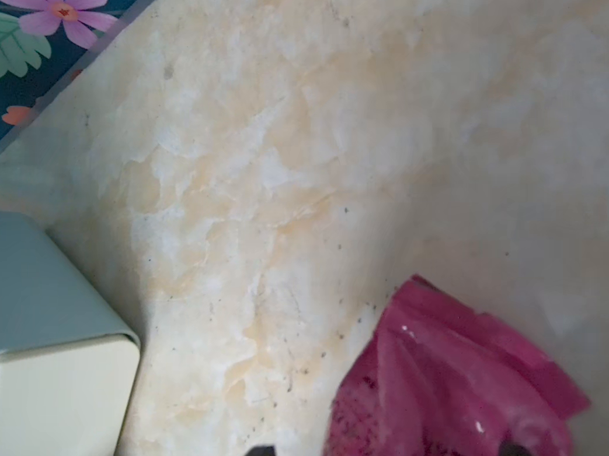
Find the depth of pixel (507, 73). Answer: 10.0 cm
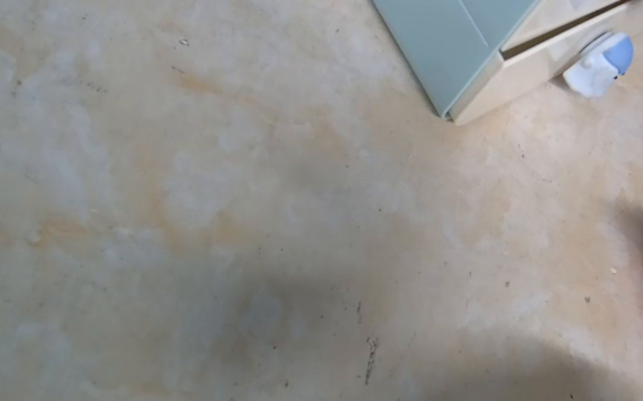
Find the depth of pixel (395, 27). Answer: 21.4 cm
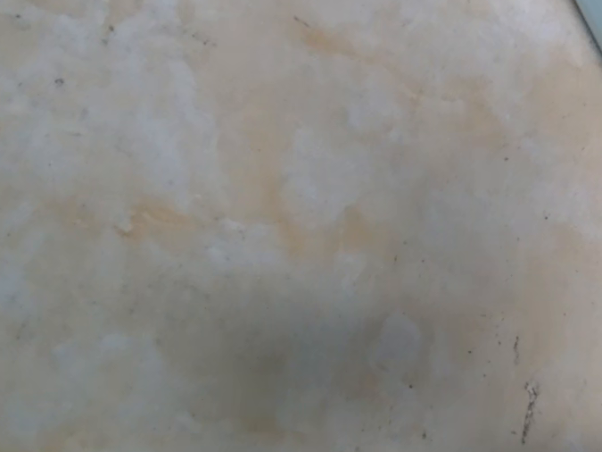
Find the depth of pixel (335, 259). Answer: 17.7 cm
